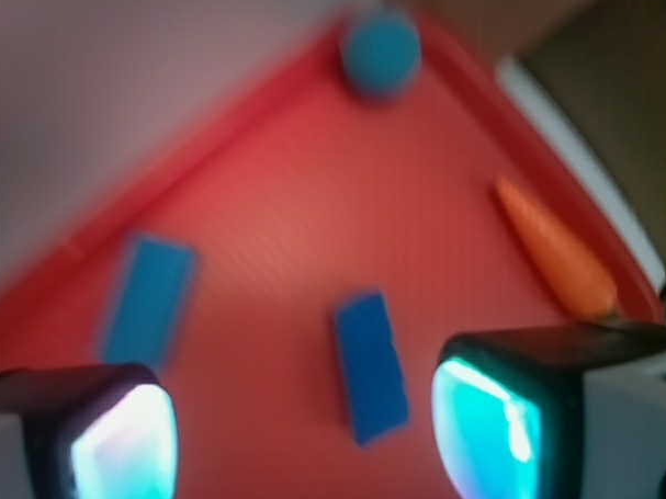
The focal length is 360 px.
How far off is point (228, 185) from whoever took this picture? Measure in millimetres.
175 millimetres
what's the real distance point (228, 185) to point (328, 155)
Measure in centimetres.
5.3 centimetres
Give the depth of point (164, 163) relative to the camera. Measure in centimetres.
16.5 centimetres
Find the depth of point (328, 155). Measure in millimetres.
188 millimetres
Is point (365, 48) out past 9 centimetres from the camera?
yes
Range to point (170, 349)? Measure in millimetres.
162 millimetres
